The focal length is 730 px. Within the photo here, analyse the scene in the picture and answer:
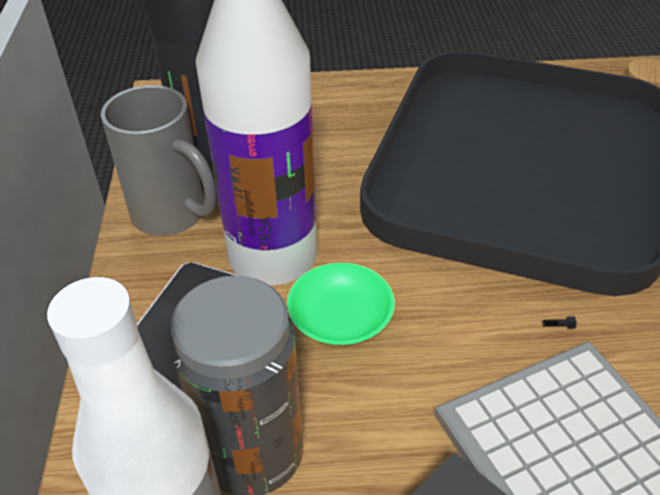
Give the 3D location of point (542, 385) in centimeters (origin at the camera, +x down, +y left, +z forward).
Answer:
(9.4, -14.6, 50.3)

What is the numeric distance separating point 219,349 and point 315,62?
187.6 cm

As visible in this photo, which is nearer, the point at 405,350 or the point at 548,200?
the point at 405,350

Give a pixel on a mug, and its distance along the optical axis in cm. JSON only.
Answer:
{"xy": [158, 160], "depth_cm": 58.3}

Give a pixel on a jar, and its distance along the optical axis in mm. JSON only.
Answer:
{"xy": [241, 381], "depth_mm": 380}

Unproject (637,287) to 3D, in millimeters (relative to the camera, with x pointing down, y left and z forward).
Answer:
(31, -242, 578)

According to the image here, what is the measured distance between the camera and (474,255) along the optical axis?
1.965 ft

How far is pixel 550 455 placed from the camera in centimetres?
46.9

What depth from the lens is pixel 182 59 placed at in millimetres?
583

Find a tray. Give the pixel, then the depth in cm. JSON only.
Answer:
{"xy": [523, 172], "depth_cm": 68.7}

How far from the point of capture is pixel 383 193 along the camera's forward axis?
0.67 metres

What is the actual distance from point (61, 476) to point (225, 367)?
18.8cm

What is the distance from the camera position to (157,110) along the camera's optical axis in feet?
2.05

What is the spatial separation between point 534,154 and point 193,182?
0.33 metres

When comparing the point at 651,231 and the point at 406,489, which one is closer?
the point at 406,489

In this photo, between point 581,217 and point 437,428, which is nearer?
point 437,428

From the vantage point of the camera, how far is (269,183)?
52.1cm

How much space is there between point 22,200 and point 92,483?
16.60 inches

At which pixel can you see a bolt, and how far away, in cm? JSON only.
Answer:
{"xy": [561, 323], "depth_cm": 55.4}

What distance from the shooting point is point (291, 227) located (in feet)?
1.83

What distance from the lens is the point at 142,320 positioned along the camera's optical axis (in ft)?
1.84
